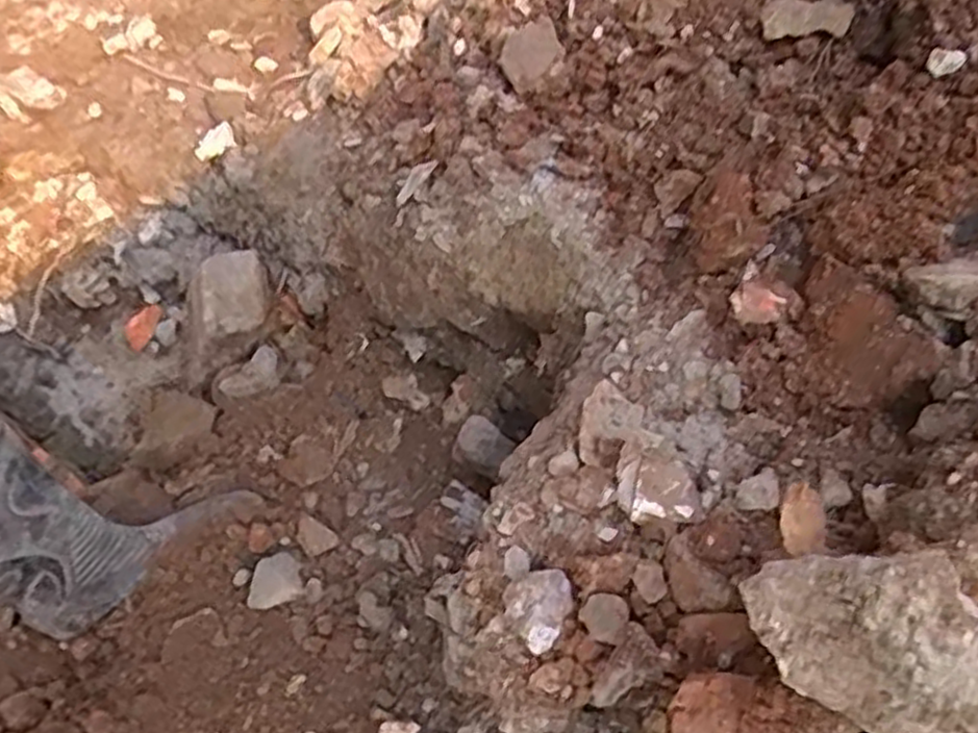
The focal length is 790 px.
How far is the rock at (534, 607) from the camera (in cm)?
63.6
